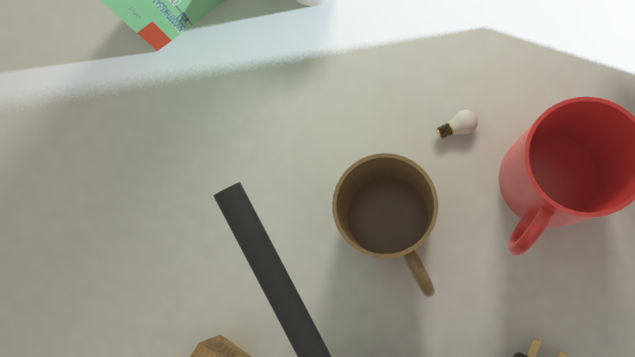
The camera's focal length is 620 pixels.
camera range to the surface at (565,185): 20.6 inches
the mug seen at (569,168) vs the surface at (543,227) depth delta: 3.7 inches
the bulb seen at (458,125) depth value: 20.8 inches
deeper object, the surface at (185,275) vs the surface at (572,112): the surface at (185,275)
